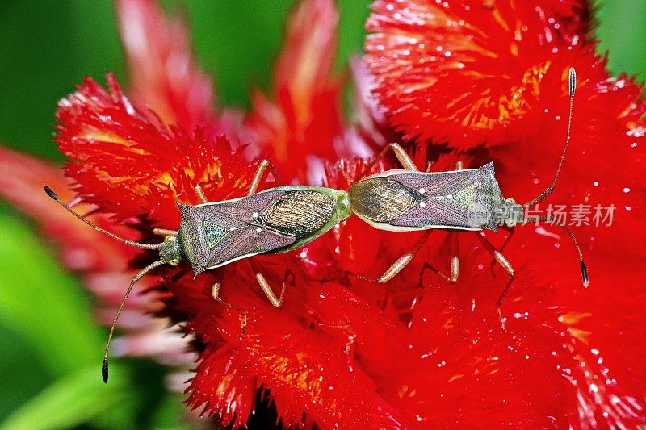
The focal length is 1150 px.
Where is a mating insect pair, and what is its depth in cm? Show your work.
Position in the image: (335, 206)
Endpoints: (73, 214), (553, 185)
Span in pixels = √((553 - 73)² + (214 - 185)²) = 481 px
Actual span ≈ 2.4 cm
Distance from the camera = focal length × actual span / span in pixels = 1150 × 2.4 / 481 = 5.7 cm
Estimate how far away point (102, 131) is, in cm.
5.5
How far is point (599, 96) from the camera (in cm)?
5.4
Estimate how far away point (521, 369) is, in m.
0.050
